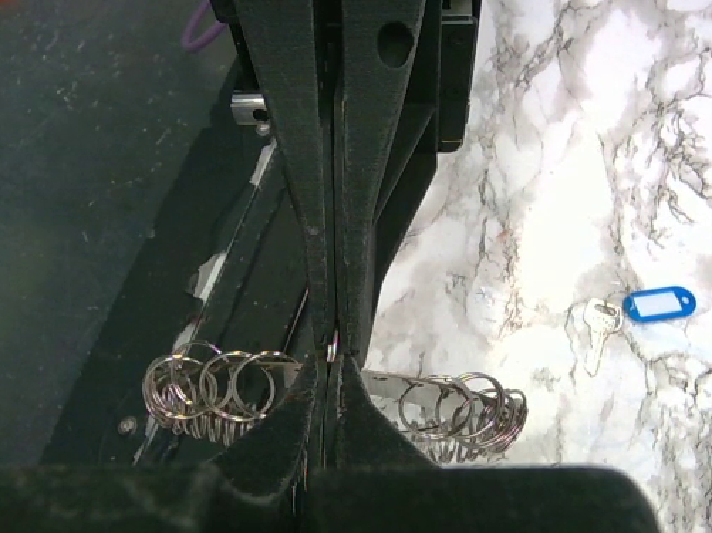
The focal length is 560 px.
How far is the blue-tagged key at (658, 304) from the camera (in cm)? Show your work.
Physical size ≈ 4.9 cm
Opposite edges: (624, 309), (693, 299)
Apparent size = √((693 − 624)² + (309 − 299)²) = 70 px
Distance = focal length × physical size ÷ apparent size = 560 × 4.9 ÷ 70 = 39.2 cm
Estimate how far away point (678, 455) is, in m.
0.34
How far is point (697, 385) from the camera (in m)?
0.36
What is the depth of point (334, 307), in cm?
14.6
